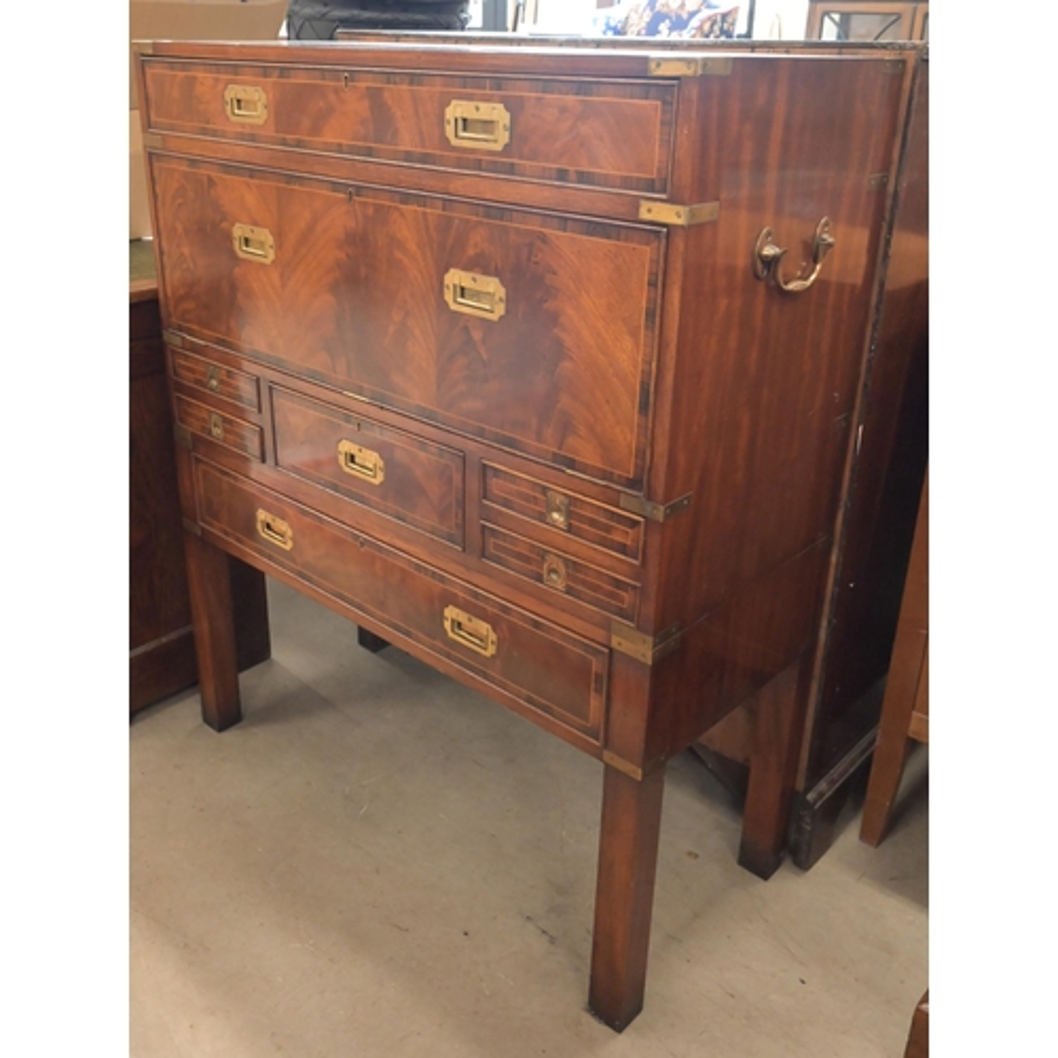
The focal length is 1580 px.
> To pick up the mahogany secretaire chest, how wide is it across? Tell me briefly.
The mahogany secretaire chest has a width of 99 centimeters.
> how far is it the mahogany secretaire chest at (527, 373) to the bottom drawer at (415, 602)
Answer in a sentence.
In the real scene, the mahogany secretaire chest at (527, 373) and the bottom drawer at (415, 602) are separated by 42 centimeters, point to point.
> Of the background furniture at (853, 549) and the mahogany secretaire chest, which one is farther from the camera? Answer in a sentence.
Ranking the mahogany secretaire chest and the background furniture at (853, 549) by depth, the farther comes out as the background furniture.
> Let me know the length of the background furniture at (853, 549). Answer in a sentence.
The physical length of the background furniture at (853, 549) comes to roughly 119 centimeters.
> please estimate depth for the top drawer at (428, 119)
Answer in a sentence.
The camera's distance to the top drawer at (428, 119) comes out to 185 centimeters.
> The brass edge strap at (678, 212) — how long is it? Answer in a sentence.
The true length of the brass edge strap at (678, 212), not its pixel size, is 8 centimeters.
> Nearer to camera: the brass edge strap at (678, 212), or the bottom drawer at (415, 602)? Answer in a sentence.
From the camera's viewpoint, the closer of the brass edge strap at (678, 212) and the bottom drawer at (415, 602) is the brass edge strap.
